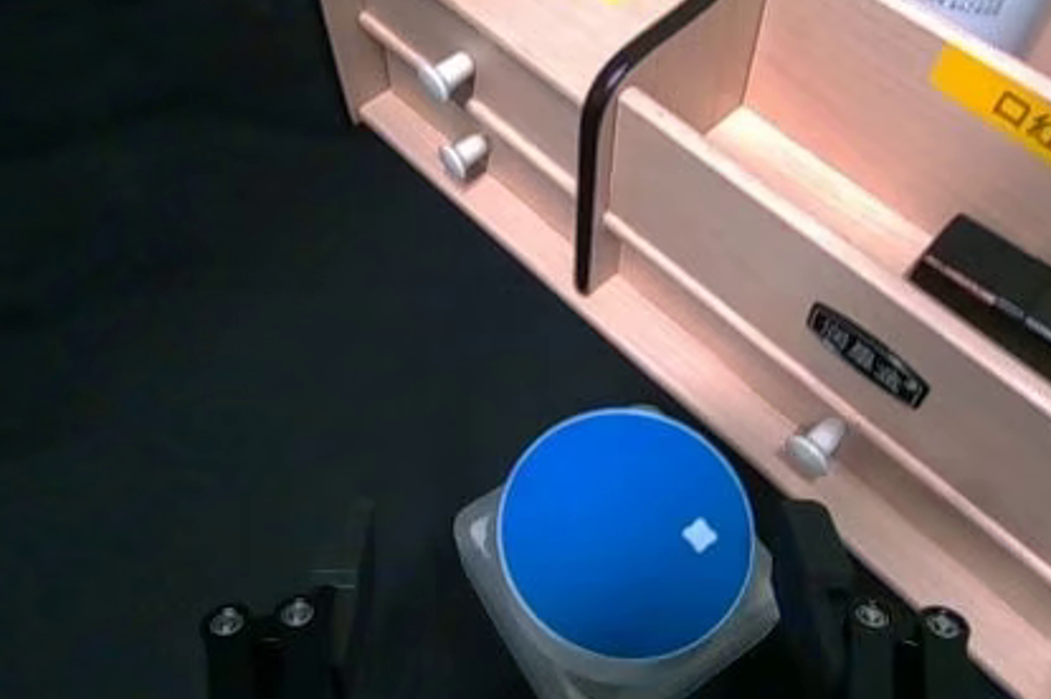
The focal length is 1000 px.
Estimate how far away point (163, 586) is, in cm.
25.8
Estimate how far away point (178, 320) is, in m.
0.305
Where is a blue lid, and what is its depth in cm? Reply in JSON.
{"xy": [624, 515], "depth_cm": 21.1}
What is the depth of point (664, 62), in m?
0.242
